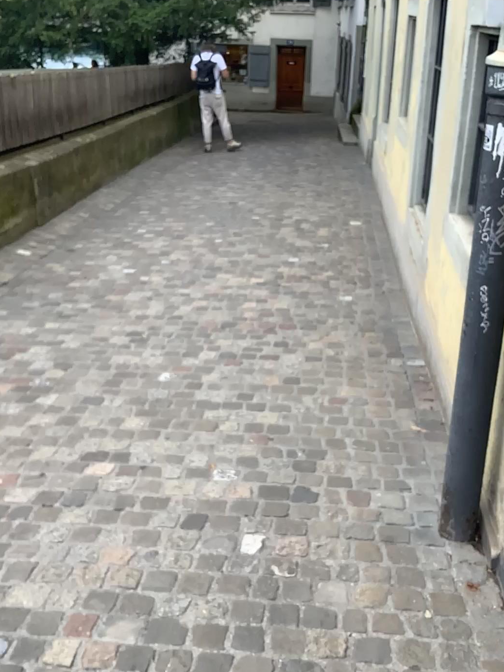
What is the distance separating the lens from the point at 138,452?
9.56ft

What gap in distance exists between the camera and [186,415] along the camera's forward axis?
10.6 ft

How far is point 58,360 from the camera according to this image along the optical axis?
381cm

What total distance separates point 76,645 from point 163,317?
266cm

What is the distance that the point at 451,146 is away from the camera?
3.76m

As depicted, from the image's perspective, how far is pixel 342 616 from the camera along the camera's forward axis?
205cm

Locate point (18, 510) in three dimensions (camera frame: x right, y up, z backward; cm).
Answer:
(-75, -56, -253)

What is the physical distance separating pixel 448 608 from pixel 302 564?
417 millimetres

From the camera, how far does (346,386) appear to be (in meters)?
3.48

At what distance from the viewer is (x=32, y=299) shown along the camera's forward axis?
4844 millimetres

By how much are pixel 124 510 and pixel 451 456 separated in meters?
1.07

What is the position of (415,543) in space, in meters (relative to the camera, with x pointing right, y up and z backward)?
(0.49, -0.62, -2.36)

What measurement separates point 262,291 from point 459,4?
6.64 feet

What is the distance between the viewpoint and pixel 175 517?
8.17 ft

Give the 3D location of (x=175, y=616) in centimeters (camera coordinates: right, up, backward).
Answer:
(-20, -73, -205)

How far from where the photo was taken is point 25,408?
328cm
